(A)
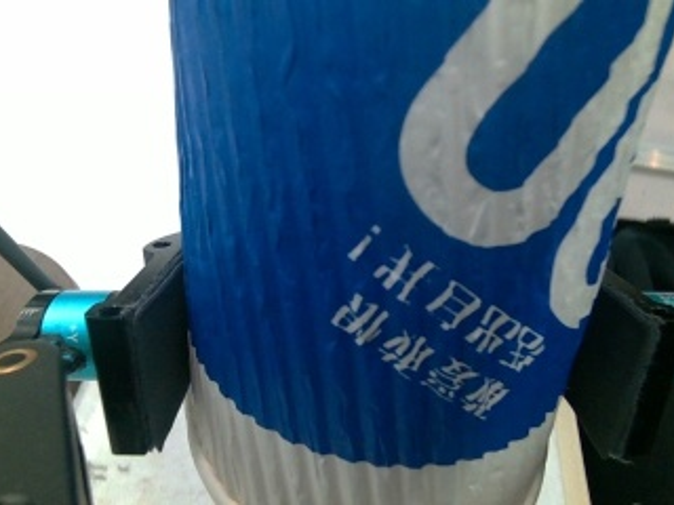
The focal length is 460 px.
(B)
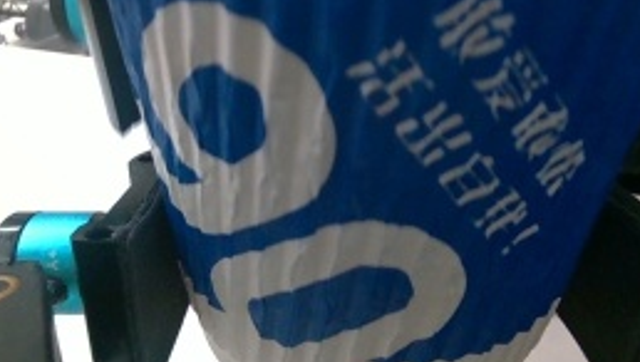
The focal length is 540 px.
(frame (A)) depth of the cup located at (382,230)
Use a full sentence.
By my estimate, the cup located at (382,230) is 5.2 cm from the camera.
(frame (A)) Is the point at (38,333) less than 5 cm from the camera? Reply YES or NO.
NO
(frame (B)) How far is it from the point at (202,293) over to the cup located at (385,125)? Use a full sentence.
A straight line from the point at (202,293) to the cup located at (385,125) would be 4.3 cm long.
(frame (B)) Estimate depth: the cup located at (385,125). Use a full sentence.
Looking through the camera, the cup located at (385,125) is about 5.1 cm away.
